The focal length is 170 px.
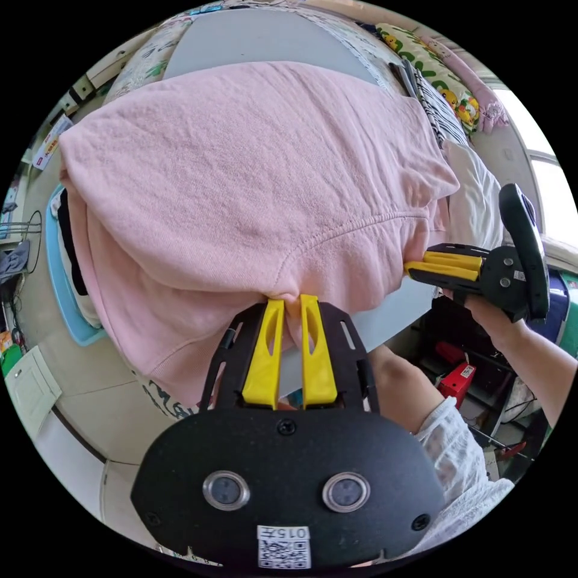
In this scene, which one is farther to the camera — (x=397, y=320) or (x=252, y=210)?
(x=397, y=320)

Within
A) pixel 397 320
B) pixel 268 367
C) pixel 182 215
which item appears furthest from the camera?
pixel 397 320

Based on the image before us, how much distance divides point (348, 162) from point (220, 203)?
0.439ft

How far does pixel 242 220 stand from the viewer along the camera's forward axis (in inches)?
4.58

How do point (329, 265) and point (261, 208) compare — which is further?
point (329, 265)

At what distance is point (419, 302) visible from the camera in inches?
12.00

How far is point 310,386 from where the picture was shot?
65 millimetres

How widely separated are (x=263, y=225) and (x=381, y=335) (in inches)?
10.67

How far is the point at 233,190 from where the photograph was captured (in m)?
0.107

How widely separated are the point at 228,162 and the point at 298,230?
0.265 feet

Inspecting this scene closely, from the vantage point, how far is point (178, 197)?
92 millimetres

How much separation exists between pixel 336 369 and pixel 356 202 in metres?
0.160

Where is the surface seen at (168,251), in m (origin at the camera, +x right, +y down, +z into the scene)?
(-0.087, -0.030, 0.097)

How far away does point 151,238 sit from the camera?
0.089 m

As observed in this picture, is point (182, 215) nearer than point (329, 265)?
Yes

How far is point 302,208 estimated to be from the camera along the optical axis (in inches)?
5.33

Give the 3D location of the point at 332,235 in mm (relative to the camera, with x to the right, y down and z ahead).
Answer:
(40, -57, 155)

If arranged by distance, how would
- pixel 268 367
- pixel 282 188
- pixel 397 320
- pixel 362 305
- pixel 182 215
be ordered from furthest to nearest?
pixel 397 320, pixel 362 305, pixel 282 188, pixel 182 215, pixel 268 367

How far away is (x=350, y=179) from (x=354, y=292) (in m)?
0.124

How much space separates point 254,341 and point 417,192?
27.9 cm

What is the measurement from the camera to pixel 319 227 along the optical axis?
148 mm

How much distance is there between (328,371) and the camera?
0.070 metres

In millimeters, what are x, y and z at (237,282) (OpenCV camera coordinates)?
(-41, -9, 123)
